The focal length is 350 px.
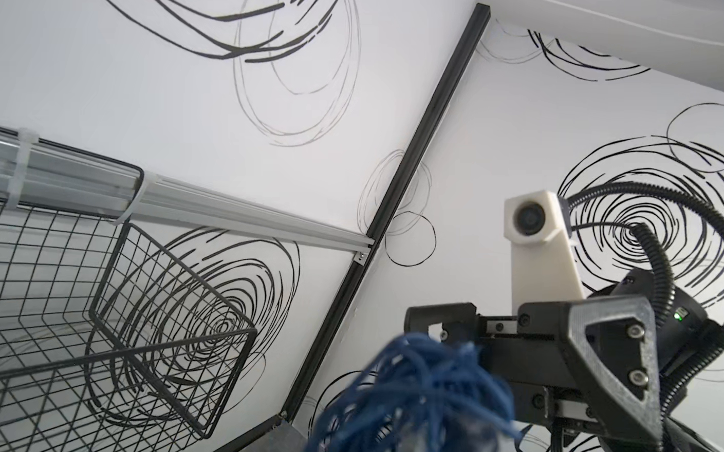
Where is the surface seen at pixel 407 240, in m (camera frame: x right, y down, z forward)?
(0.103, 0.032, 0.761)

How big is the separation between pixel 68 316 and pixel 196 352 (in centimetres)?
18.0

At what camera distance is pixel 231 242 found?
462mm

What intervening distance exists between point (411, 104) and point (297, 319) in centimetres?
45.3

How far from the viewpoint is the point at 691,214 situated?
0.555 m

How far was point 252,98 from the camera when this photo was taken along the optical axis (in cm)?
39.0

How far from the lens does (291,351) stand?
72.0cm

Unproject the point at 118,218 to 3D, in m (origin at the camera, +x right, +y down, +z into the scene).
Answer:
(-0.189, -0.004, 0.289)

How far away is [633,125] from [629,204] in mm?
138

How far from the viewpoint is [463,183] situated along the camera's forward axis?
0.726 metres

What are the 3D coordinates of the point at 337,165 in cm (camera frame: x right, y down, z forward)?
(-3.6, -8.9, 57.0)

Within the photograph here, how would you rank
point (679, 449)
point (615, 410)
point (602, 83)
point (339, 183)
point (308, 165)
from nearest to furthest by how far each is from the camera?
1. point (615, 410)
2. point (679, 449)
3. point (308, 165)
4. point (339, 183)
5. point (602, 83)

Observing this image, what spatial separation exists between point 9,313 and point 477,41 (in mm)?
823

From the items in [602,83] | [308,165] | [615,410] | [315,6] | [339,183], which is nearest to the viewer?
[615,410]

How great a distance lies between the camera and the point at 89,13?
26.0cm

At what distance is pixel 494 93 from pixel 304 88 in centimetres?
45.7

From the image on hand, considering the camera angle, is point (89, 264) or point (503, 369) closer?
point (503, 369)

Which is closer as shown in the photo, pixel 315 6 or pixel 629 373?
pixel 629 373

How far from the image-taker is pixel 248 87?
1.252 ft

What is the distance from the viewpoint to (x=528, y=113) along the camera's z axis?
0.690m

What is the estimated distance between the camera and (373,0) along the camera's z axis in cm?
47.3

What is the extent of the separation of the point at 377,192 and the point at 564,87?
41.6cm

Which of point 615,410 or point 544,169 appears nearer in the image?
point 615,410
